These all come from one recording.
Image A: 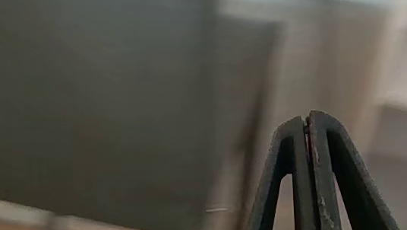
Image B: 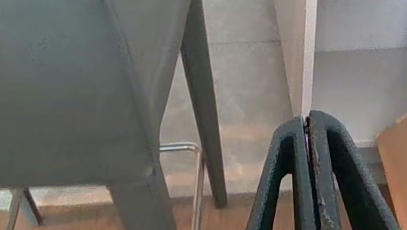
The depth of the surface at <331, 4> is 114.8 cm.
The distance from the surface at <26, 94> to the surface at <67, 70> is 3.5 cm.
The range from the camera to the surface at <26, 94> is 33.3 cm.
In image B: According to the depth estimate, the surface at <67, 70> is 32.0 cm from the camera.
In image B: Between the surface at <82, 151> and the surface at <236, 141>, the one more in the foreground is the surface at <82, 151>.
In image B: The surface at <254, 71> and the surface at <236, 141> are 28.4 cm apart.
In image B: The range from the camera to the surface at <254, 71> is 137.4 cm.
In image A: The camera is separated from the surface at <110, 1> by 30.4 cm.
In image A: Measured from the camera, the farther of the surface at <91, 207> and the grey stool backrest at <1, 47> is the surface at <91, 207>.
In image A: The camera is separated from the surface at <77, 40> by 32.3 cm.
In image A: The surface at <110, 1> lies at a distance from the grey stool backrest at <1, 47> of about 8.7 cm.
